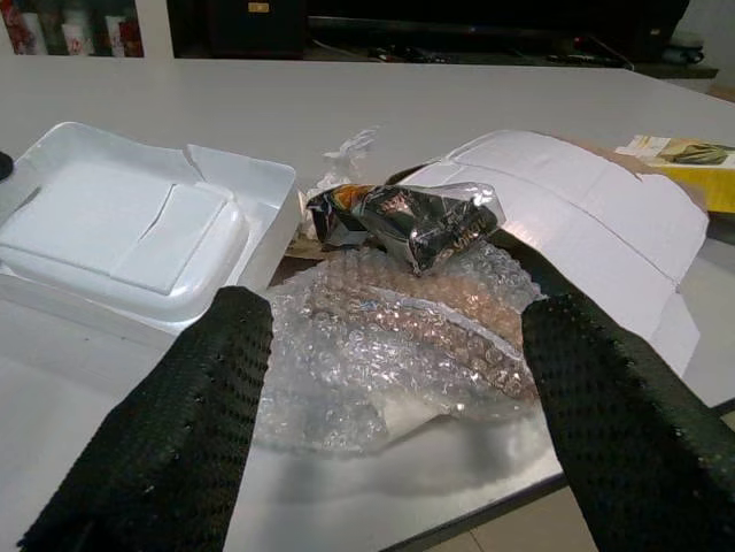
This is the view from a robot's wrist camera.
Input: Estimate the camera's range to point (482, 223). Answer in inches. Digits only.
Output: 7.9
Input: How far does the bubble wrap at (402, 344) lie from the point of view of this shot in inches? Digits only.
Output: 6.5
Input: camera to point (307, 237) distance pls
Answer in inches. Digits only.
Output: 9.9
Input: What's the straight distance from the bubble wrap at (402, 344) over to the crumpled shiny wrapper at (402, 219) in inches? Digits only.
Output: 2.2
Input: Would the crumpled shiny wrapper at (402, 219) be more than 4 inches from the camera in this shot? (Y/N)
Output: Y
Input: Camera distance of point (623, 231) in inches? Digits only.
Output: 9.8
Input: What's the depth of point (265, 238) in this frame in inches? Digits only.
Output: 8.4
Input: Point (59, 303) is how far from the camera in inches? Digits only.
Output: 8.0
